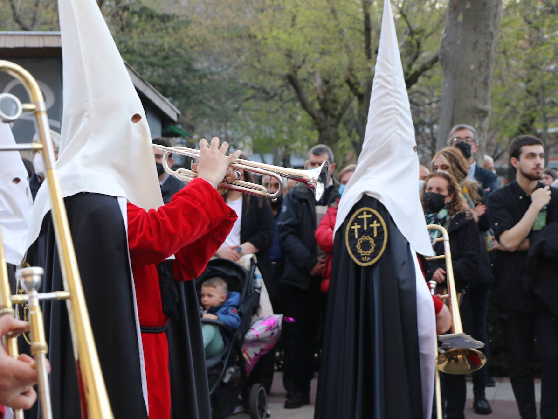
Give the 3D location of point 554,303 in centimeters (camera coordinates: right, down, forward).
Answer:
(210, 72, 579)

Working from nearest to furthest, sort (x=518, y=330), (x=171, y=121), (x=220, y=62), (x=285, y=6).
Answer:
1. (x=518, y=330)
2. (x=171, y=121)
3. (x=285, y=6)
4. (x=220, y=62)

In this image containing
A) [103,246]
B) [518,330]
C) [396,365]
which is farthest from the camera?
[518,330]

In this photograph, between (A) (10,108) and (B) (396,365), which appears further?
(B) (396,365)

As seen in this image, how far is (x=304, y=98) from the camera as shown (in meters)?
26.3

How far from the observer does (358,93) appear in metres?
23.8

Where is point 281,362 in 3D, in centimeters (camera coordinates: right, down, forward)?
(3, 176, 876)

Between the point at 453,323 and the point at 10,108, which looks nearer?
the point at 10,108

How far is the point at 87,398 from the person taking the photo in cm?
176

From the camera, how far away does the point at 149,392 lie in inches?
126

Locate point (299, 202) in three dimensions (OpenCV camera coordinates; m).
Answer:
(0.19, -0.06, 6.97)

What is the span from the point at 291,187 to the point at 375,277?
152 inches

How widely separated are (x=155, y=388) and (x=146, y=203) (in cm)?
80

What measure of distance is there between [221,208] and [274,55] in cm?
2184

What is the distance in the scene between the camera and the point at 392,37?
469 cm

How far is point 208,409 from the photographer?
3.50m

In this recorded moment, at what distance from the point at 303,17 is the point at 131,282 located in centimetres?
2053

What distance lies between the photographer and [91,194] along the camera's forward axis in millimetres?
3034

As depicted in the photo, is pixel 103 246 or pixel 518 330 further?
pixel 518 330

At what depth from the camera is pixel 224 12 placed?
26.5 meters

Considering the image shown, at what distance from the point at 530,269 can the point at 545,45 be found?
16.1 metres

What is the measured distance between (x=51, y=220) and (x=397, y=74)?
2.44 meters

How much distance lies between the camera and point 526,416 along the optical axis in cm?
588
